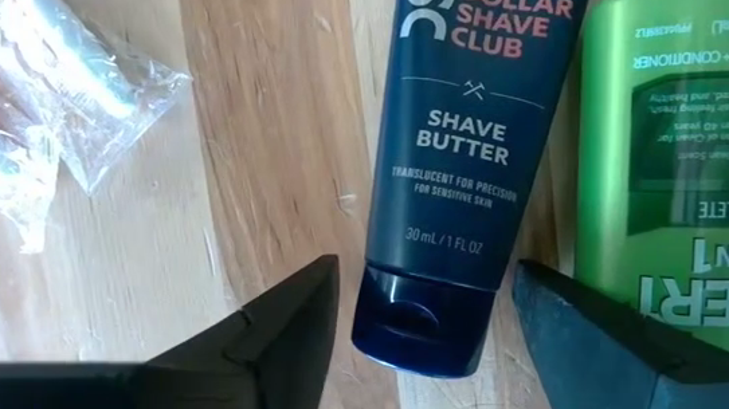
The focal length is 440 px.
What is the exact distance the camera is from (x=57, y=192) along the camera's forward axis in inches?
4.70

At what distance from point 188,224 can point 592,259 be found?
9.7 cm

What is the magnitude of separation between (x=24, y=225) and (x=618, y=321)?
0.468ft

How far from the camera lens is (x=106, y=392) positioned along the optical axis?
35 mm

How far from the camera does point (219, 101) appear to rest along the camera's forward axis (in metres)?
0.11

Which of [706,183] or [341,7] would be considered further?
[341,7]

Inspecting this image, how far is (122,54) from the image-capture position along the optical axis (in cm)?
11.5

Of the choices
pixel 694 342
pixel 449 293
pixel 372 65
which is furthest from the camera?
pixel 372 65

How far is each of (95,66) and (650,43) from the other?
0.401 feet

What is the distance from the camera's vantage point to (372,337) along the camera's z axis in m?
0.09

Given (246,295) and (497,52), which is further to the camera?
(246,295)

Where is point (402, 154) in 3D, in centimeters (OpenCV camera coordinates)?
(0.7, -1.0, 8.5)

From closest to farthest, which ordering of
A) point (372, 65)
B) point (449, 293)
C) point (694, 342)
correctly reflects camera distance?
point (694, 342), point (449, 293), point (372, 65)

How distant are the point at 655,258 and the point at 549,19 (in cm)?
5.2

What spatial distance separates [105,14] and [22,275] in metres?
0.07

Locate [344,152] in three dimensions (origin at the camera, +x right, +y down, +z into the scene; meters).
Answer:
(-0.005, -0.013, 0.108)

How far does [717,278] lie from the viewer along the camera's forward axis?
0.07m

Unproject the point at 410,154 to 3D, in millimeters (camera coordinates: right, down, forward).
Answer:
(9, -10, 84)

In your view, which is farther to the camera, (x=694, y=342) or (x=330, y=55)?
(x=330, y=55)

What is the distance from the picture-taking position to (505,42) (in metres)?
0.09

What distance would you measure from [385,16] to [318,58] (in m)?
0.02

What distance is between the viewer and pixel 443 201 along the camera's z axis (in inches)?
3.25

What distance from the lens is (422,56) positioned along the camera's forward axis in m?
0.09
